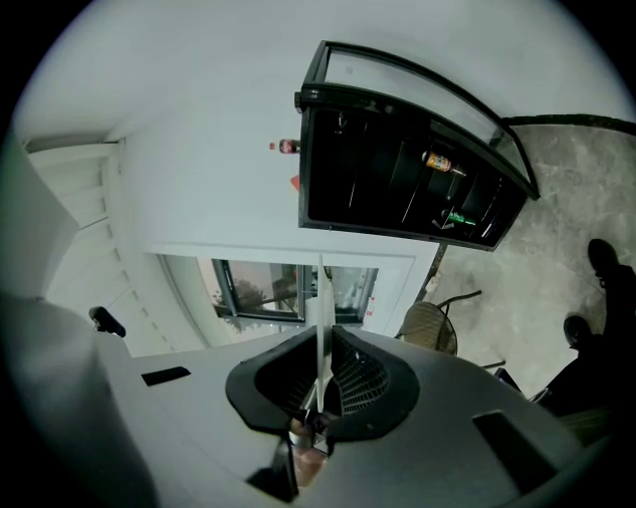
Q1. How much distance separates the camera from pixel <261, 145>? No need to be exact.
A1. 0.60 m.

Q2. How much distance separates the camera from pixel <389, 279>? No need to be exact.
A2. 1.11 m.

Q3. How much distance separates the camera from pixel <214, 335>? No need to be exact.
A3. 1.73 m.

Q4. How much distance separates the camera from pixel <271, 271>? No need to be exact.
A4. 1.37 m.

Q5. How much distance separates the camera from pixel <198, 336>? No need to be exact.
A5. 1.73 m.

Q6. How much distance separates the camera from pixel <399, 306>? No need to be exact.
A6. 1.16 m.

